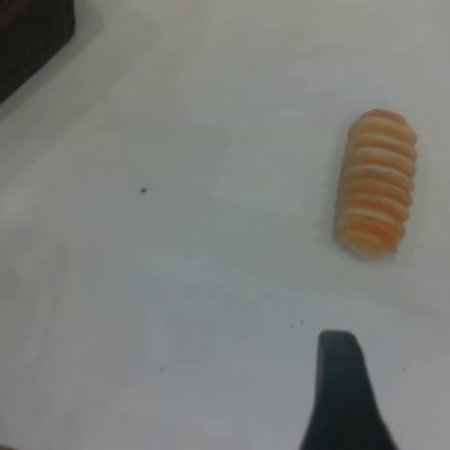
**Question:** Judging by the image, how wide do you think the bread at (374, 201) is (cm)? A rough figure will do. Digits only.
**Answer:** 6

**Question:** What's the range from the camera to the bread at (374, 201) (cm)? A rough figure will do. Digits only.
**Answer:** 48

